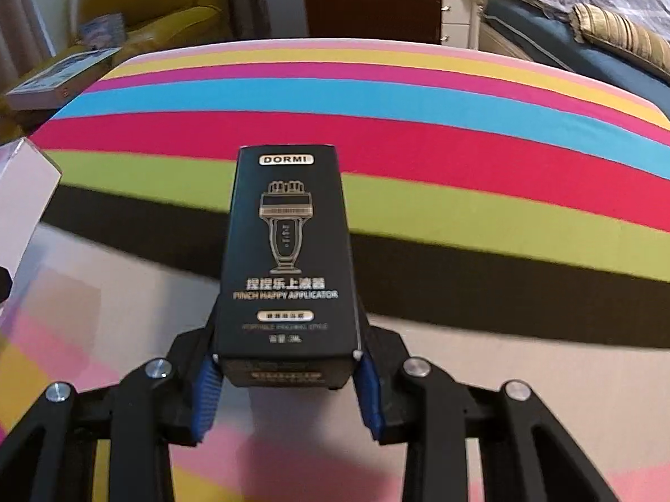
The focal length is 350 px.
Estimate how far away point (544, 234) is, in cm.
14.7
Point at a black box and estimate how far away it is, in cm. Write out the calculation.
Location: (288, 303)
Edges: (223, 266), (352, 266)
Apparent span = 352 - 223 = 129 px
Actual span ≈ 3.7 cm
Depth = focal length · actual span / apparent span = 350 · 3.7 / 129 = 10.0 cm
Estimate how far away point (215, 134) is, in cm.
25.8
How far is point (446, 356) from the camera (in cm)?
11.9
